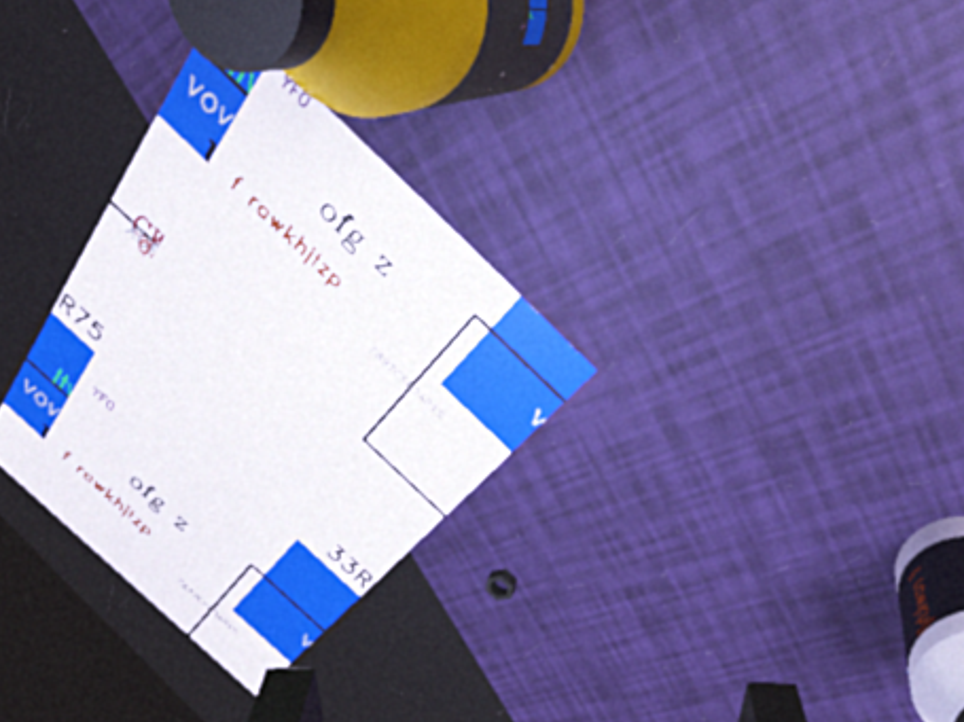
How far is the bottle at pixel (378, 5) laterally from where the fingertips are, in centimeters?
The left/right displacement of the bottle at pixel (378, 5) relative to the tool tip is 3.5 centimeters left.
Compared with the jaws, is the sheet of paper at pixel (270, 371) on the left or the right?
The lateral correction needed for the sheet of paper at pixel (270, 371) is to the left.
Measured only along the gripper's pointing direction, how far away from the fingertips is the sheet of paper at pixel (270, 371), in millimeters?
The approach depth from the fingertips to the sheet of paper at pixel (270, 371) is about 261 millimeters.
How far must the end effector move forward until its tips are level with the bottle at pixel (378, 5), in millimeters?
The axial distance from the jaws to the bottle at pixel (378, 5) is 114 millimeters.
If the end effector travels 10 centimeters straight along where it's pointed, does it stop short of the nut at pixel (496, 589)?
Yep.
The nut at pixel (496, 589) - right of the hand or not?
Nope.
